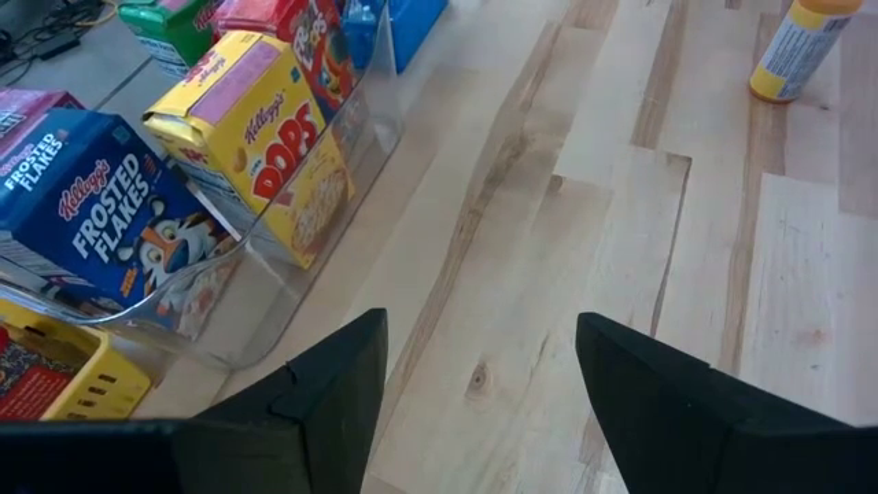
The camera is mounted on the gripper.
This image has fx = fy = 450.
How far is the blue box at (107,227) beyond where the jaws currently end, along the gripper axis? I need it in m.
about 0.107m
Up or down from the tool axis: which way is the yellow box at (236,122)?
up
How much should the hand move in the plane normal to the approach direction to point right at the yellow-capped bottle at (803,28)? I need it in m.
right 0.219m, up 0.094m
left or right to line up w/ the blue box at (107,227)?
left
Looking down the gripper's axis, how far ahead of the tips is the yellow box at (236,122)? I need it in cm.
about 11.8cm
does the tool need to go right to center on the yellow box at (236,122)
nope
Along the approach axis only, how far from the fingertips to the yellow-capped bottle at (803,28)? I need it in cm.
about 21.7cm
